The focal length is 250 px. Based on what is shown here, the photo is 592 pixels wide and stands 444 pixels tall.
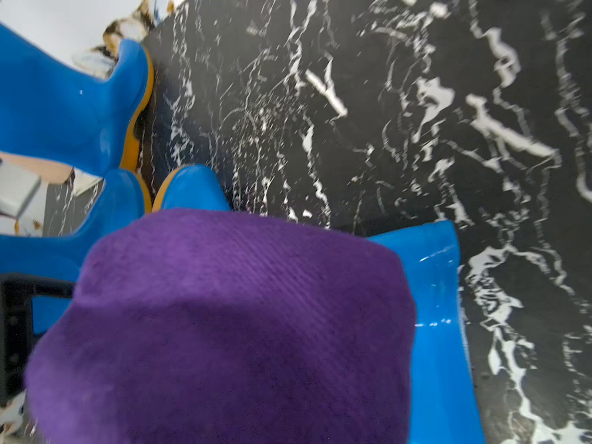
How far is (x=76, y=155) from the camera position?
1.254 feet

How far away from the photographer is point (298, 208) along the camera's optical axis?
28.6 cm

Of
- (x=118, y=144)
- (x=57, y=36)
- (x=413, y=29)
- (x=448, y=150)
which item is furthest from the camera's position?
(x=57, y=36)

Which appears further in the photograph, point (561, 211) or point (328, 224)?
point (328, 224)

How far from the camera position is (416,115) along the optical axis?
0.780ft

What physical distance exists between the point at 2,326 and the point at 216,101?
1.118ft

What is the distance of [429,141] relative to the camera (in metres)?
0.229

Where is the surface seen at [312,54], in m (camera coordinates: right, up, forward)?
(0.020, 0.193, 0.310)

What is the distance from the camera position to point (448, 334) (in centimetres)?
19.5

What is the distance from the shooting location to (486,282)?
19.2cm

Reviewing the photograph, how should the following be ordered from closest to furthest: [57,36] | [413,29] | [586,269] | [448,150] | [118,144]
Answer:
1. [586,269]
2. [448,150]
3. [413,29]
4. [118,144]
5. [57,36]

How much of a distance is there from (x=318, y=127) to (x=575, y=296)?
253 mm

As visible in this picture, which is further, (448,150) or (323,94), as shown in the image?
(323,94)

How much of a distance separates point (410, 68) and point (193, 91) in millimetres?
339

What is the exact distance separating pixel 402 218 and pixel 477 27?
173 mm

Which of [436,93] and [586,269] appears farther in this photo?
[436,93]

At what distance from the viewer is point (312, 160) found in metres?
0.287

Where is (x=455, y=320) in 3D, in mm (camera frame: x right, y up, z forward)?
(125, -72, 194)

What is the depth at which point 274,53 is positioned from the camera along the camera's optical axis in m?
0.342

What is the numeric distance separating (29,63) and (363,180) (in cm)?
45.7

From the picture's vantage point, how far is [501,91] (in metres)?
0.207

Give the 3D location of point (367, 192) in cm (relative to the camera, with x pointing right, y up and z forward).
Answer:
(7.1, 2.7, 24.9)

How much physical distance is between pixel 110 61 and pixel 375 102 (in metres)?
0.658
